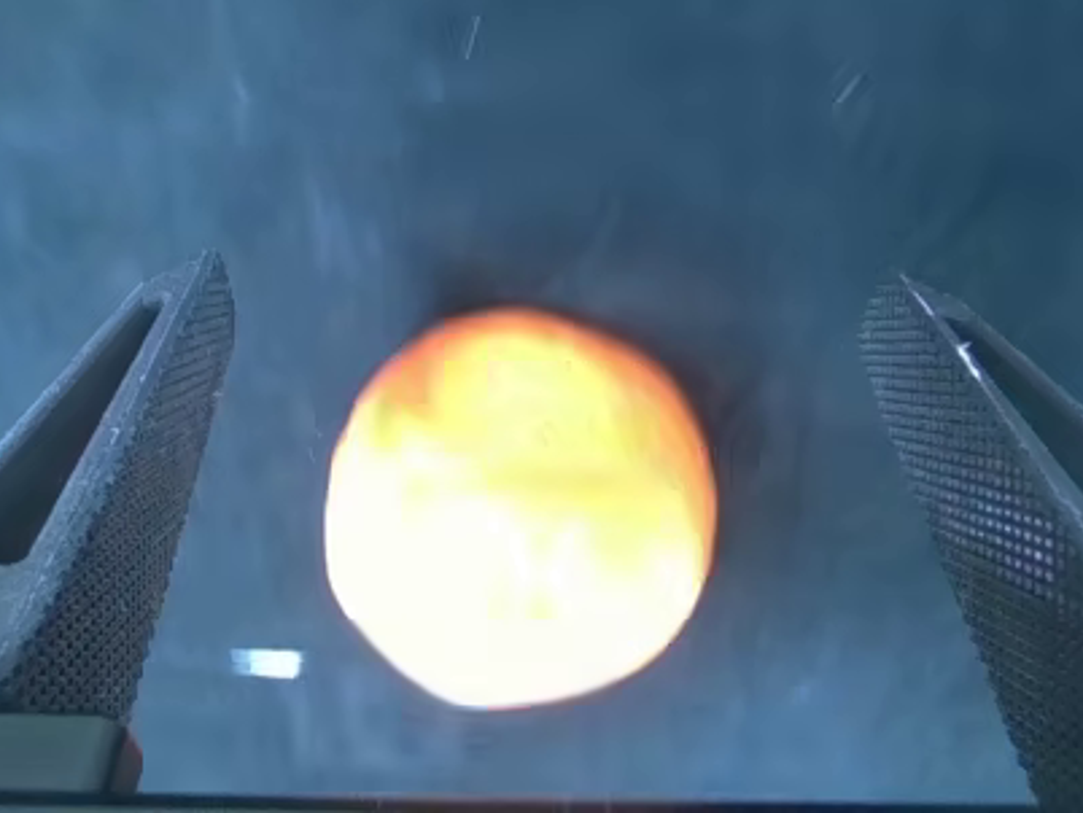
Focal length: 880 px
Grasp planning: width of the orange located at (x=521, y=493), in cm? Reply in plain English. In reality, the orange located at (x=521, y=493) is 7 centimetres wide.
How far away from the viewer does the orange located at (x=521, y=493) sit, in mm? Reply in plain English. The orange located at (x=521, y=493) has a depth from the camera of 144 millimetres.
